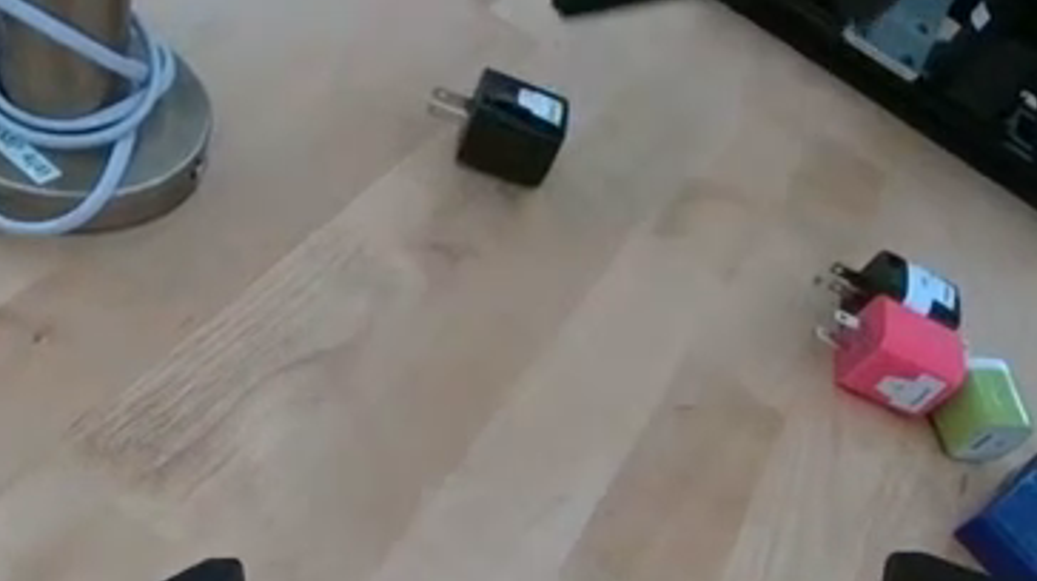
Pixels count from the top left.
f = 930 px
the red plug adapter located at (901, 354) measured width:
3.8 centimetres
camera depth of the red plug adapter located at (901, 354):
37.0 centimetres
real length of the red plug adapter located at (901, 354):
5.5 centimetres
